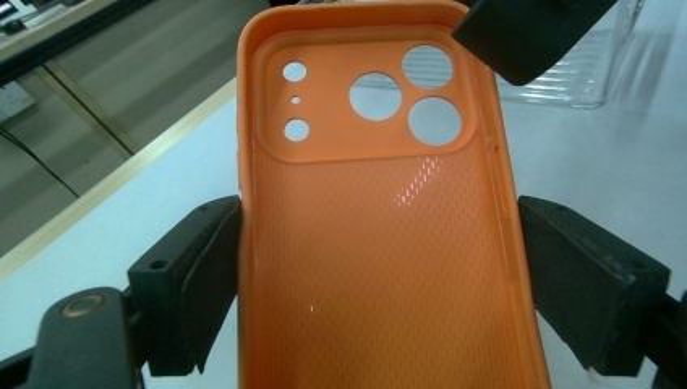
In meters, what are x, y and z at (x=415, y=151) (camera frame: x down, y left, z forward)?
(-0.012, -0.020, 0.098)

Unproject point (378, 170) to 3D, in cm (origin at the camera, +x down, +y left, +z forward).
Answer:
(-0.7, -0.9, 9.7)

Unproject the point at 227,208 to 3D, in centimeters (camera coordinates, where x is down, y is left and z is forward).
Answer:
(0.3, 2.8, 8.5)

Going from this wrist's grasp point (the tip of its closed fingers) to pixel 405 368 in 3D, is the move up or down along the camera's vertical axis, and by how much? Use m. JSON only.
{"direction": "down", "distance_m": 0.035}

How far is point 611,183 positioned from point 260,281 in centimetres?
18.9

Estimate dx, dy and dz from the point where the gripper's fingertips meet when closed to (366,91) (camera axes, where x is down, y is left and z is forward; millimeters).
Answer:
(-103, -11, 211)

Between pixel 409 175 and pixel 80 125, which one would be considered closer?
pixel 409 175

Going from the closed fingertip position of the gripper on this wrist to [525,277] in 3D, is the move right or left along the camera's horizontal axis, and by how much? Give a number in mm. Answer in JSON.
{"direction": "right", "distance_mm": 34}

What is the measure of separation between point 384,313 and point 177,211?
257 millimetres

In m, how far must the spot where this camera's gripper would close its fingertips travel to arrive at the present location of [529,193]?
0.124

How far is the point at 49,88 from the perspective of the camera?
3.660ft

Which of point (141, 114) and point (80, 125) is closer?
point (80, 125)

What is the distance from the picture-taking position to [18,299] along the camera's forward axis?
0.930ft

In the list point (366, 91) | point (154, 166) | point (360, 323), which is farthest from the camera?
point (154, 166)

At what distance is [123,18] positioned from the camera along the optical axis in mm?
1209

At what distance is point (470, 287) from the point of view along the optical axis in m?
0.089

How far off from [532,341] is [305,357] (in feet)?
0.177

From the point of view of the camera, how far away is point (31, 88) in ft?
3.554

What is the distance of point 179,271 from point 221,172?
26.6cm

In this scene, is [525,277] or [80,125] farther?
[80,125]

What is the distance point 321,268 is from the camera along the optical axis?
0.295 feet

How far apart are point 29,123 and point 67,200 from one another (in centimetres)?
26.8

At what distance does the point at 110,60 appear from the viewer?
122.4cm

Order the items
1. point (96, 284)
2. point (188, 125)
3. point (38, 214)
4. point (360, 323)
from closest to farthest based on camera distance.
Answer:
point (360, 323)
point (96, 284)
point (188, 125)
point (38, 214)

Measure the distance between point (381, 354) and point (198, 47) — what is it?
1617 mm

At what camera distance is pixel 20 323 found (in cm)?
26.4

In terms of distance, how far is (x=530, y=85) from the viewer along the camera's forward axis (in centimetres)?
25.3
